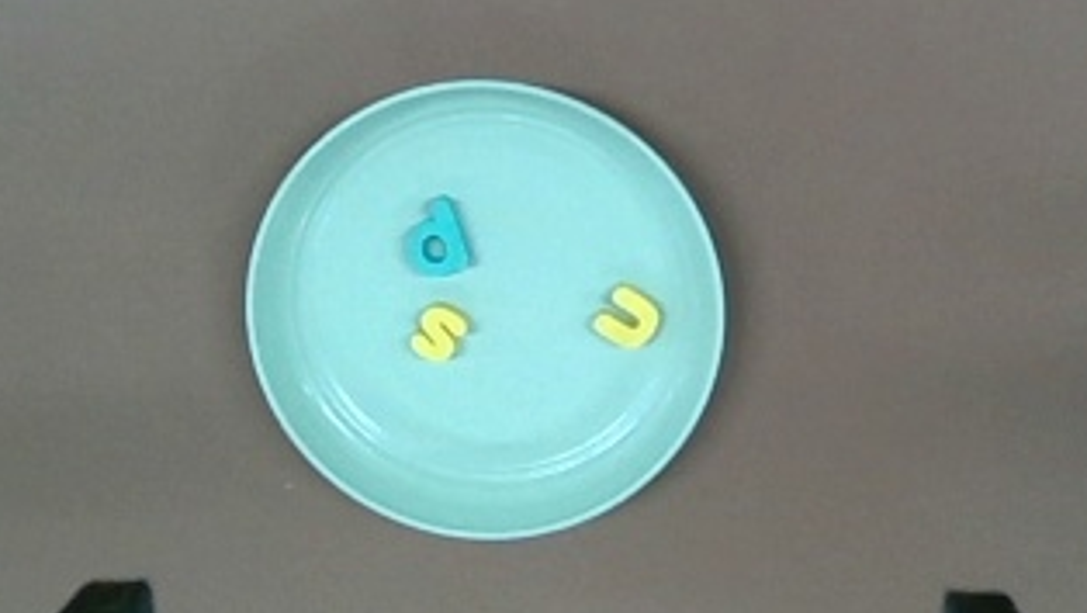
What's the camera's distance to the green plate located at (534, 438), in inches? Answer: 23.1 inches
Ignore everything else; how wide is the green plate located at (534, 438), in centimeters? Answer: 20.0 centimeters
